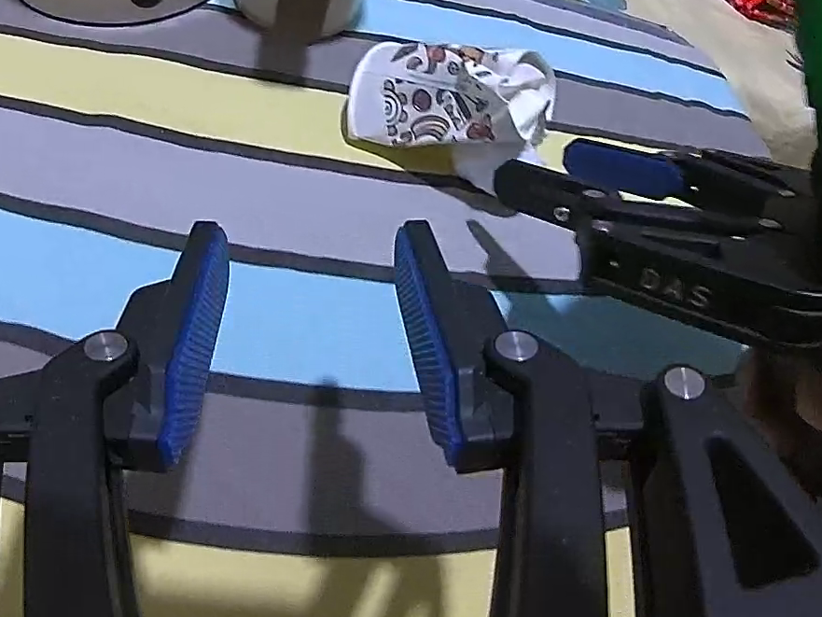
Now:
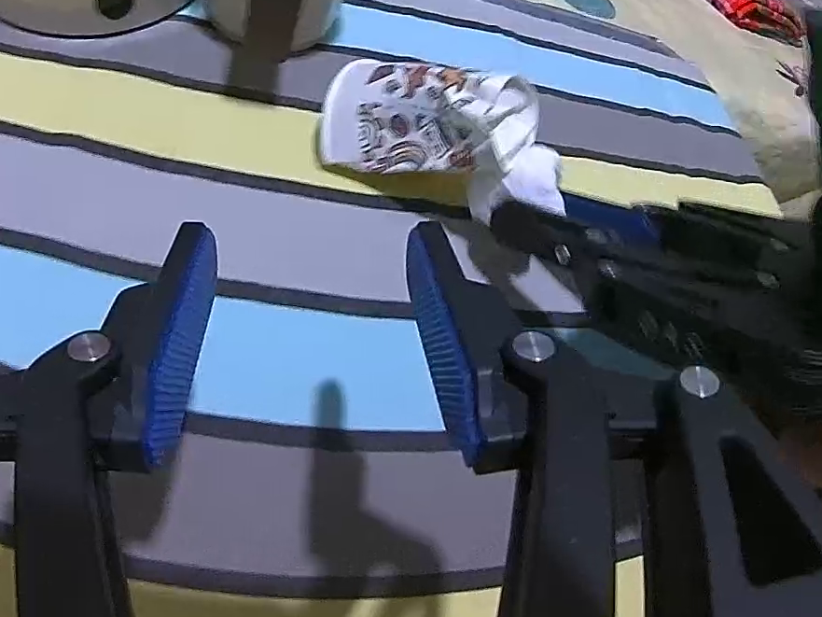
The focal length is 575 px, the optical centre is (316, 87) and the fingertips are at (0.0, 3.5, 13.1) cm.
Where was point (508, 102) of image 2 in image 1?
[524, 75]
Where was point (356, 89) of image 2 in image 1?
[382, 66]
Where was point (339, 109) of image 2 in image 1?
[365, 87]
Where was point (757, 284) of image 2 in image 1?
[758, 229]
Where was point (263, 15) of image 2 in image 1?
[292, 1]
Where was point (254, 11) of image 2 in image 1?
out of view
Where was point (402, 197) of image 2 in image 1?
[422, 172]
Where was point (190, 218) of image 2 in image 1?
[205, 216]
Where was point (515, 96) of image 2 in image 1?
[531, 70]
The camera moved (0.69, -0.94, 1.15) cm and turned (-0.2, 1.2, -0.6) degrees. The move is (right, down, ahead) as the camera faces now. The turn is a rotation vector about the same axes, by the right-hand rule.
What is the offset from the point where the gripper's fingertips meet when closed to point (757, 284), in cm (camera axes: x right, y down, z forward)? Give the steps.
Same point in image 1: (758, 229)
Lens distortion: too large to triangulate
Depth by eye ≈ 12.2 cm
Right of the camera ≈ 12.7 cm
Down from the camera ≈ 5.7 cm
From the fingertips = (right, down, depth) − fingertips = (12.7, 5.7, 12.2) − (0.0, 3.5, 13.1) = (12.7, 2.2, -0.9) cm
Between the fingers? no
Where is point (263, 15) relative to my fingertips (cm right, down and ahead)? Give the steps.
Same point in image 1: (292, 1)
Lens distortion: small
With the camera's turn undone = (292, 1) rotated by (0.2, -1.2, 0.6) degrees = (281, -1)
Shift in x = 281 − 263 = 18 px
Pixels from centre = 281 − 316 = -35 px
Depth = (focal length × move right − pixels from centre × move ahead) / shift = (575 × 0.69 − (-35) × 1.15) / 18 = (396.75 − (-40.25)) / 18 = 437 / 18 = 24.3 cm
Right of the camera = (x − centre x) × depth / focal length = (263 − 316) × 24.3 / 575 = -2.2 cm
Down from the camera = (y − centre y) × depth / focal length = (15 − 87) × 24.3 / 575 = -3.0 cm
From the fingertips = (right, down, depth) − fingertips = (-2.2, -3.0, 24.3) − (0.0, 3.5, 13.1) = (-2.2, -6.5, 11.2) cm
Between the fingers? no
